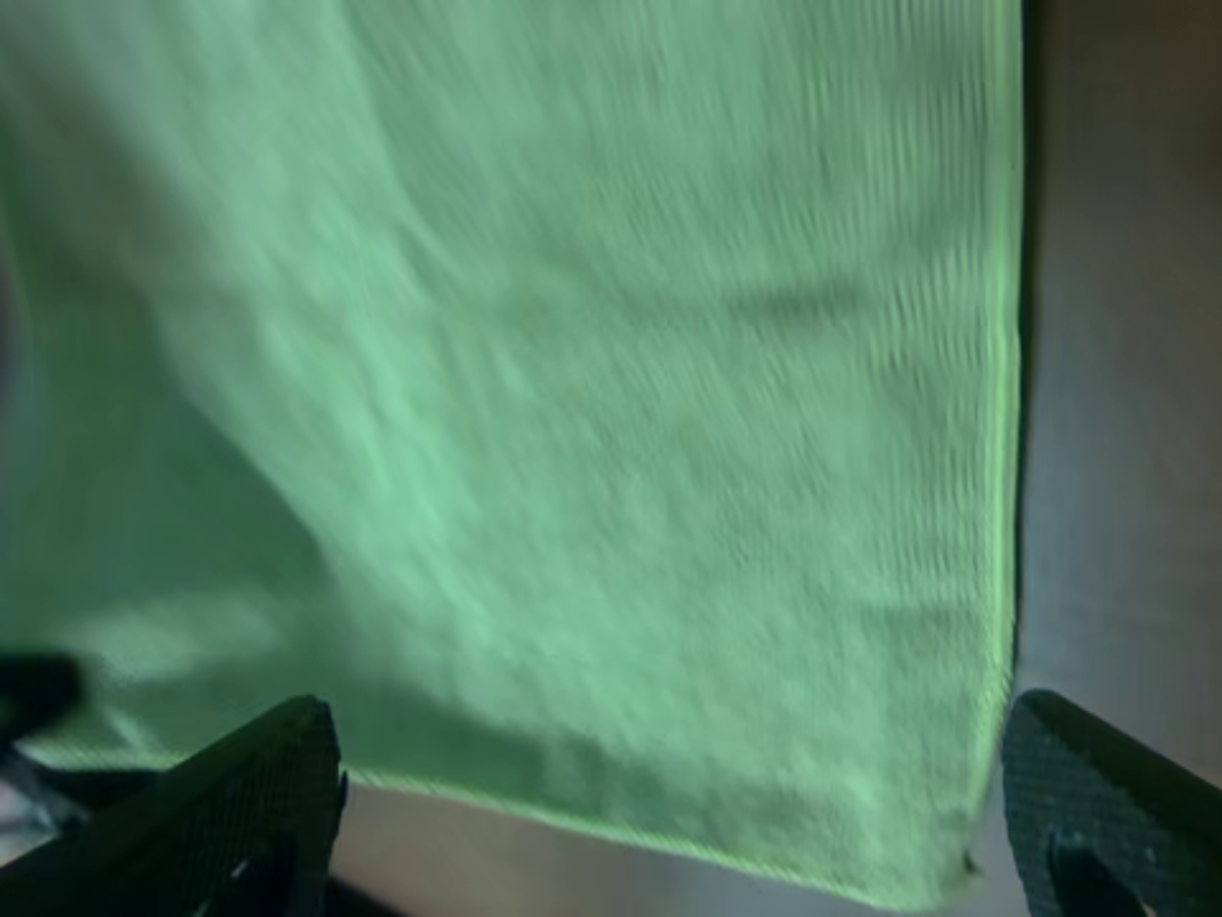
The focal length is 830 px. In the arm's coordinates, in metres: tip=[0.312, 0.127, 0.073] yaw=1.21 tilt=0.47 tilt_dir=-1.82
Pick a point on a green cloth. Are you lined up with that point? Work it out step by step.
Green cloth: at (510, 429)
Going straight down, the gripper lands at: (858, 453)
Gap right in the picture ≈ -0.086 m
Gap up in the picture ≈ -0.015 m, after correcting for the viewing angle (in raw pixels, the point is above the landing spot)
Picture right, in the arm's axes = (cos(yaw), sin(yaw)) = (cos(1.21), sin(1.21)) = (0.353, 0.936)
Picture up, in the arm's axes = (-sin(yaw), cos(yaw)) = (-0.936, 0.353)
Move = gap right × picture right + gap up × picture up = -0.086 × (0.353, 0.936) + (-0.015) × (-0.936, 0.353) = (-0.016, -0.086) m
Goal = tip + move = (0.312, 0.127) + (-0.016, -0.086) = (0.296, 0.041) m
Length of the move = √((-0.016)² + (-0.086)²) = 0.087 m
Lined up (within 0.02 m)? 0.087 ≥ 0.02, so no
